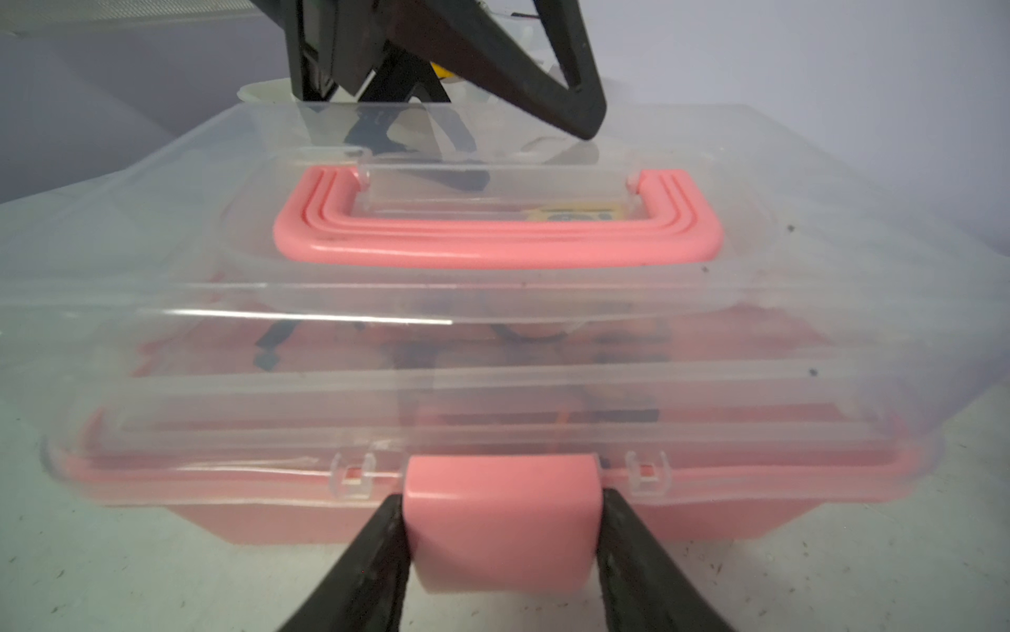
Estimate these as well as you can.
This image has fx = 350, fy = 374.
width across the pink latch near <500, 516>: 44 mm
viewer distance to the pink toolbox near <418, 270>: 94 mm
